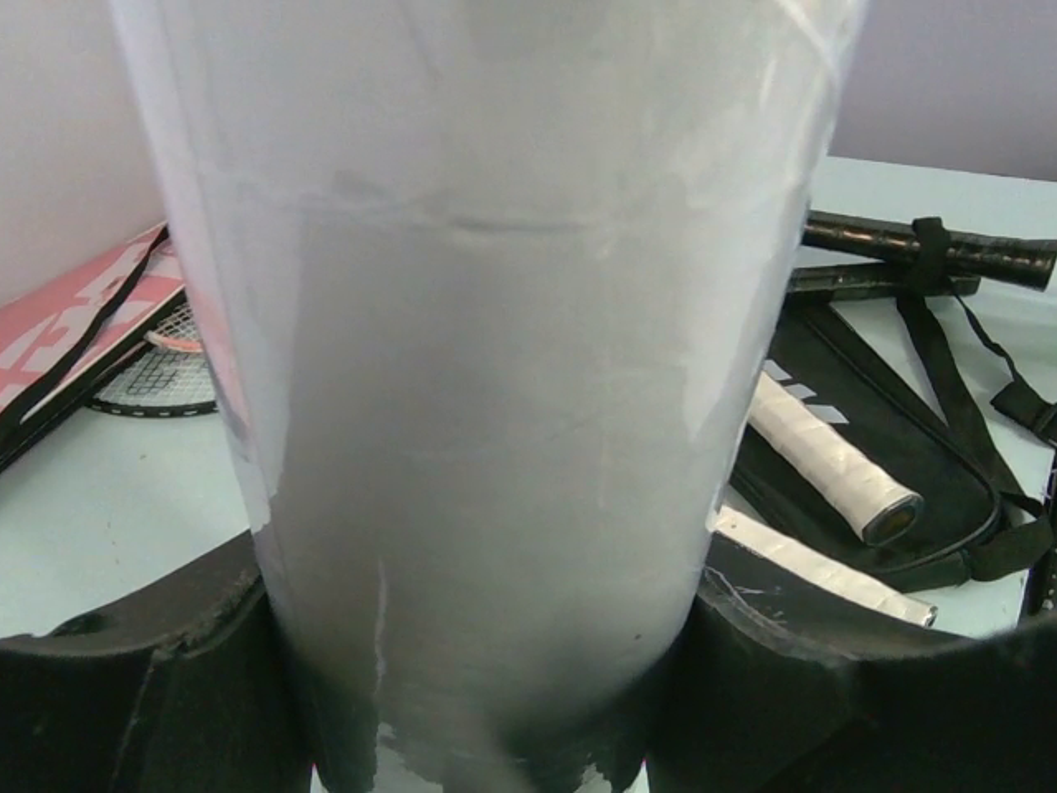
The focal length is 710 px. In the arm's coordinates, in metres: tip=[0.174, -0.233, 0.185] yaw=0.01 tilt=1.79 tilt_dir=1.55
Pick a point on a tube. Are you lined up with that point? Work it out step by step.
Tube: at (486, 182)
Going straight down, the gripper lands: below the picture
Gap right in the picture ≈ 0.013 m
Gap up in the picture ≈ -0.060 m (as if seen from straight overhead; perspective puts the point's pixel above the landing spot)
Picture right, in the arm's axes = (cos(yaw), sin(yaw)) = (cos(0.01), sin(0.01)) = (1.000, 0.010)
Picture up, in the arm's axes = (-sin(yaw), cos(yaw)) = (-0.010, 1.000)
Move = gap right × picture right + gap up × picture up = 0.013 × (1.000, 0.010) + (-0.060) × (-0.010, 1.000) = (0.014, -0.060) m
Target = tip + move = (0.174, -0.233) + (0.014, -0.060) = (0.188, -0.293) m
Length of the move = √(0.014² + (-0.060)²) = 0.062 m
Lined up (within 0.02 m)? 0.062 ≥ 0.02, so no
